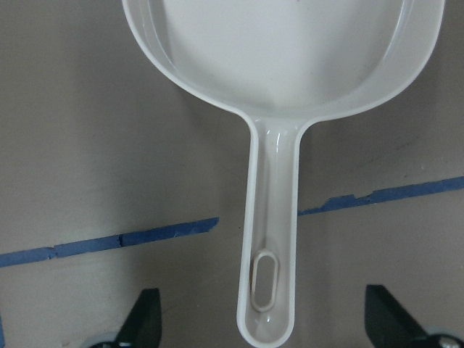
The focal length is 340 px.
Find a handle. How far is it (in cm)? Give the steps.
Pixel: (257, 301)
Edges: (244, 231), (296, 234)
Apparent span = √((296 - 244)² + (234 - 231)²) = 52 px
Physical span ≈ 3.0 cm
Depth = focal length × physical span / apparent span = 340 × 3.0 / 52 = 19.6 cm
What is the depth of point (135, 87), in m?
0.263
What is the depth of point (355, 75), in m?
0.270
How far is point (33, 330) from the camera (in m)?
0.264
